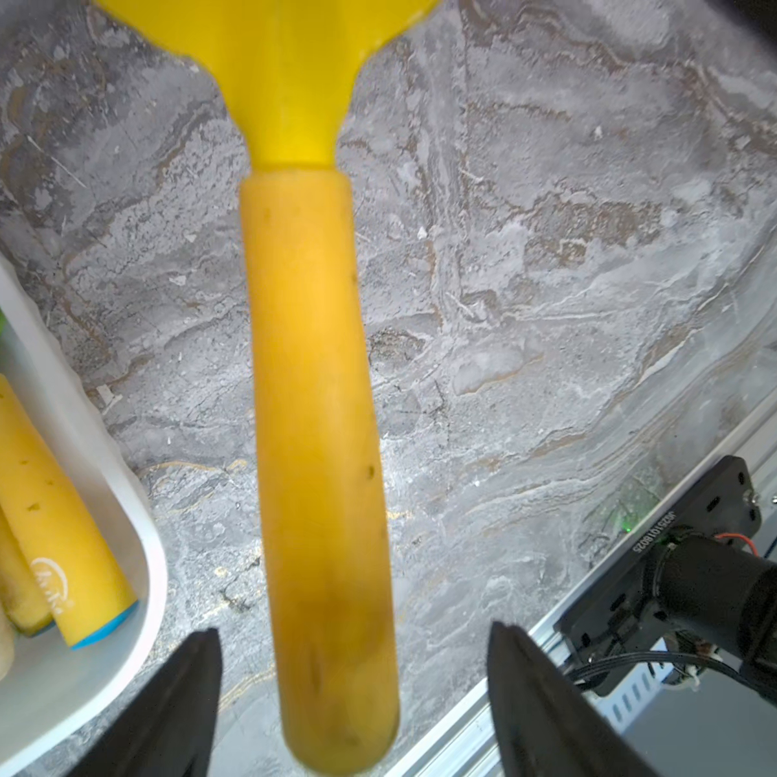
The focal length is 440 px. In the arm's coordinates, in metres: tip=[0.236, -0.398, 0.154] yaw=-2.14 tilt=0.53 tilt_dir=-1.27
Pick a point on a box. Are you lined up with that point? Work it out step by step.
Box: at (147, 538)
Where the gripper would land: (354, 644)
Gap right in the image: about -0.047 m
Gap up in the image: about 0.002 m
Image right, in the arm's axes = (cos(yaw), sin(yaw)) = (cos(-2.14), sin(-2.14)) = (-0.539, -0.842)
Image up, in the arm's axes = (-sin(yaw), cos(yaw)) = (0.842, -0.539)
Move = gap right * image right + gap up * image up = -0.047 * (-0.539, -0.842) + 0.002 * (0.842, -0.539) = (0.027, 0.038) m
New position = tip + move = (0.236, -0.398) + (0.027, 0.038) = (0.263, -0.360) m
Length of the move = sqrt(0.027^2 + 0.038^2) = 0.047 m
Lined up (within 0.02 m)? 0.047 >= 0.02, so no
